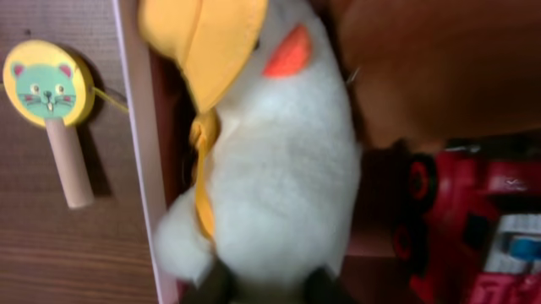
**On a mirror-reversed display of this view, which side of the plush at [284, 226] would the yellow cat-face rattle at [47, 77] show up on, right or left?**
right

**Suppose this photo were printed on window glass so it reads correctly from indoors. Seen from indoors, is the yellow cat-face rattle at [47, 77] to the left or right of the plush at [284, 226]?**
left

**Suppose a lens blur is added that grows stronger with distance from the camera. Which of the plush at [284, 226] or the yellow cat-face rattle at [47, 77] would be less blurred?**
the plush

